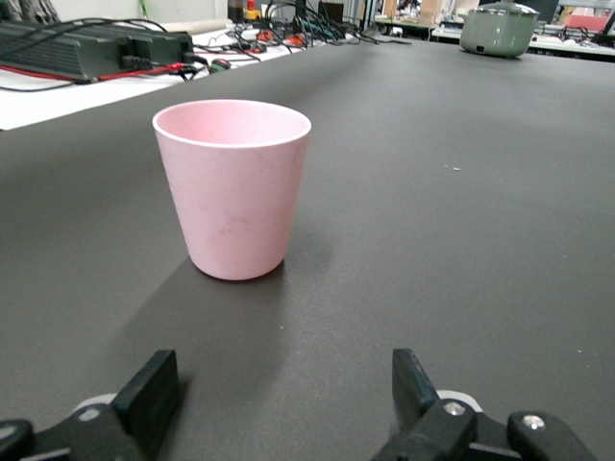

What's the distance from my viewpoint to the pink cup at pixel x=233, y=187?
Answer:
0.165 metres
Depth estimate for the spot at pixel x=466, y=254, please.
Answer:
0.247 metres
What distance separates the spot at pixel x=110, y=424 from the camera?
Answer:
0.103 metres
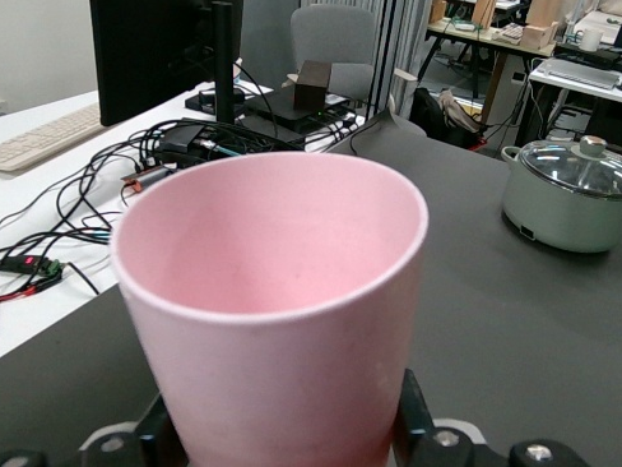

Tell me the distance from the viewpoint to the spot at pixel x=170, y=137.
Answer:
1.081 metres
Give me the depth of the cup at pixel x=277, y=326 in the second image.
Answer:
0.081 metres
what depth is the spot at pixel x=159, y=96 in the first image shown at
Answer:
0.523 metres
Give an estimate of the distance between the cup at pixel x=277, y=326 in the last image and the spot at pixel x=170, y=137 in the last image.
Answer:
1.069 metres
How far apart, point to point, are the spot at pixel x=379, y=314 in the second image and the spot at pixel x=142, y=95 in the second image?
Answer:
0.941 metres
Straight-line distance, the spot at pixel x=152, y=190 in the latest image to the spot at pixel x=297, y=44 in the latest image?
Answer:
2.265 metres
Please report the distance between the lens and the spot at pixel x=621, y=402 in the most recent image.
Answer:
0.646 metres
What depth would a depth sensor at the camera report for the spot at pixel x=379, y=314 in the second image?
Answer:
0.089 metres
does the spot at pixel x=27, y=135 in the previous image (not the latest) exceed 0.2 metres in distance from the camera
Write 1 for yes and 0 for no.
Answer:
1
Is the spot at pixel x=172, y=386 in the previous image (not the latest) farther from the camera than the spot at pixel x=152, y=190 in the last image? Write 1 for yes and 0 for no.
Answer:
1
